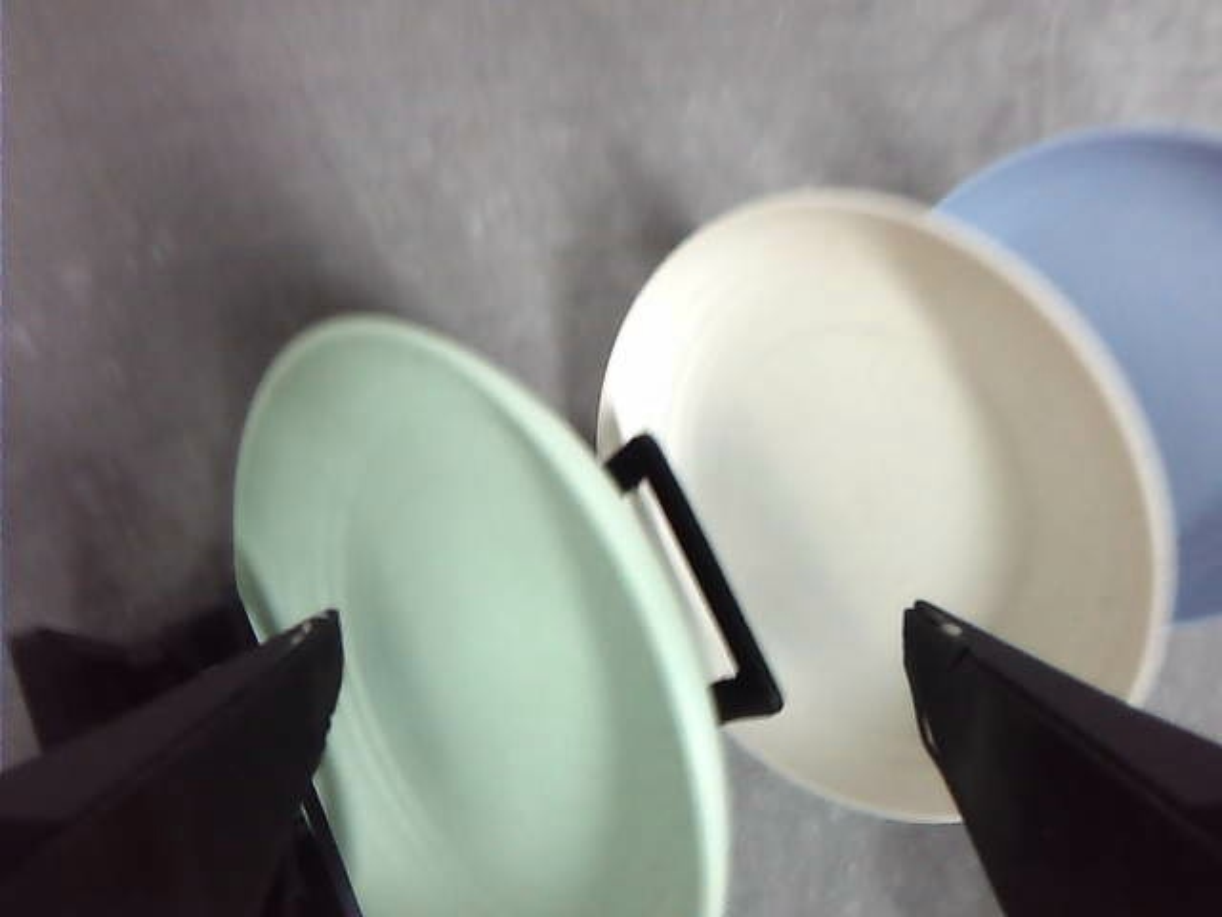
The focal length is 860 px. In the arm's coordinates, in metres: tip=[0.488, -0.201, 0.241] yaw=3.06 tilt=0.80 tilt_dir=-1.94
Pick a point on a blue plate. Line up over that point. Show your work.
Blue plate: pixel (1127, 287)
Where the gripper would land: (509, 718)
Error right in the image ≈ 0.235 m
Error up in the image ≈ 0.168 m
Image right, in the arm's axes = (cos(yaw), sin(yaw)) = (cos(3.06), sin(3.06)) = (-0.997, 0.082)
Image up, in the arm's axes = (-sin(yaw), cos(yaw)) = (-0.082, -0.997)
Move = error right × image right + error up × image up = 0.235 × (-0.997, 0.082) + 0.168 × (-0.082, -0.997) = (-0.248, -0.148) m
Target = tip + move = (0.488, -0.201) + (-0.248, -0.148) = (0.240, -0.349) m
Length of the move = √((-0.248)² + (-0.148)²) = 0.289 m
Lined up already (within 0.02 m)? 0.289 ≥ 0.02, so no
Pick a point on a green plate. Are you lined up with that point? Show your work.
Green plate: pixel (480, 633)
Where the gripper would land: (509, 718)
Error right in the image ≈ -0.009 m
Error up in the image ≈ 0.021 m
Image right, in the arm's axes = (cos(yaw), sin(yaw)) = (cos(3.06), sin(3.06)) = (-0.997, 0.082)
Image up, in the arm's axes = (-sin(yaw), cos(yaw)) = (-0.082, -0.997)
Move = error right × image right + error up × image up = -0.009 × (-0.997, 0.082) + 0.021 × (-0.082, -0.997) = (0.007, -0.022) m
Target = tip + move = (0.488, -0.201) + (0.007, -0.022) = (0.495, -0.223) m
Length of the move = √(0.007² + (-0.022)²) = 0.023 m
Lined up (within 0.02 m)? 0.023 ≥ 0.02, so no
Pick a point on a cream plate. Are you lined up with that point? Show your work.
Cream plate: pixel (898, 518)
Where the gripper would land: (509, 718)
Error right in the image ≈ 0.120 m
Error up in the image ≈ 0.063 m
Image right, in the arm's axes = (cos(yaw), sin(yaw)) = (cos(3.06), sin(3.06)) = (-0.997, 0.082)
Image up, in the arm's axes = (-sin(yaw), cos(yaw)) = (-0.082, -0.997)
Move = error right × image right + error up × image up = 0.120 × (-0.997, 0.082) + 0.063 × (-0.082, -0.997) = (-0.125, -0.053) m
Target = tip + move = (0.488, -0.201) + (-0.125, -0.053) = (0.363, -0.254) m
Length of the move = √((-0.125)² + (-0.053)²) = 0.136 m
Lined up (within 0.02 m)? 0.136 ≥ 0.02, so no
